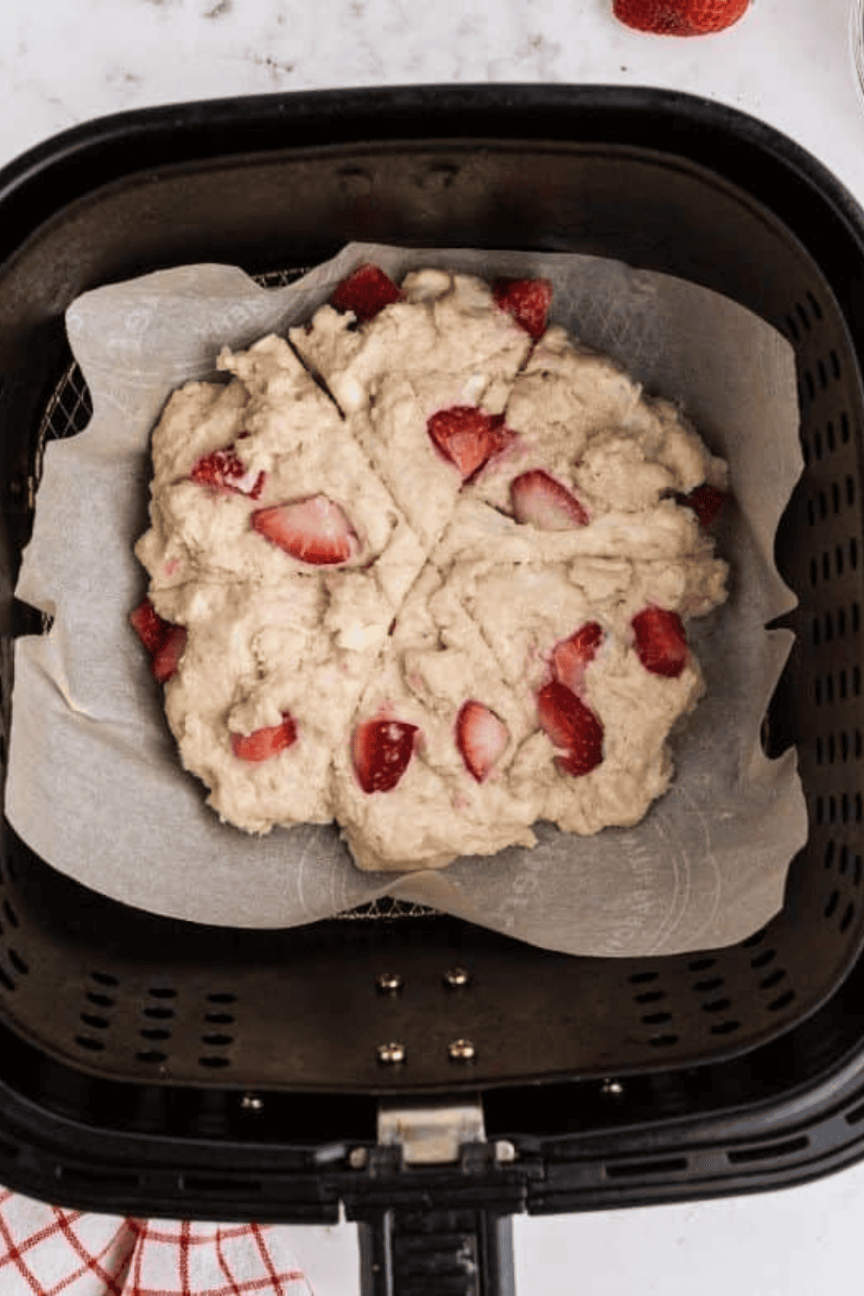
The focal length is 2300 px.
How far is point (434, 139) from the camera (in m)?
0.618
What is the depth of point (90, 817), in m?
0.661
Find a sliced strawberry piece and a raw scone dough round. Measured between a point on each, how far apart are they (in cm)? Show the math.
Sliced strawberry piece: pixel (308, 530), depth ~ 65.8 cm
Raw scone dough round: pixel (427, 572), depth ~ 66.2 cm
Difference in the image plane ~ 3.6 cm
Depth difference = 66.2 - 65.8 = 0.4 cm
Straight-line distance = sqrt(difference in the image plane**2 + depth difference**2) = sqrt(3.6**2 + 0.4**2) = 3.6 cm
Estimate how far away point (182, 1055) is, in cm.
63.2
